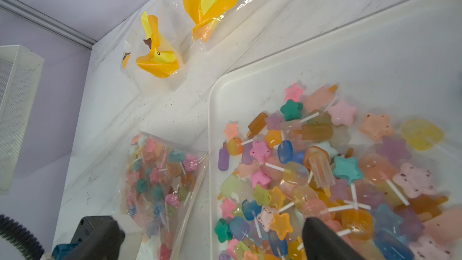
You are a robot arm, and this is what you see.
### How much reach is still needed along the approach axis to get level with the tray near (361, 42)?
~150 mm.

### Is the tray near (361, 42) to the gripper's left or to its right?
Right.

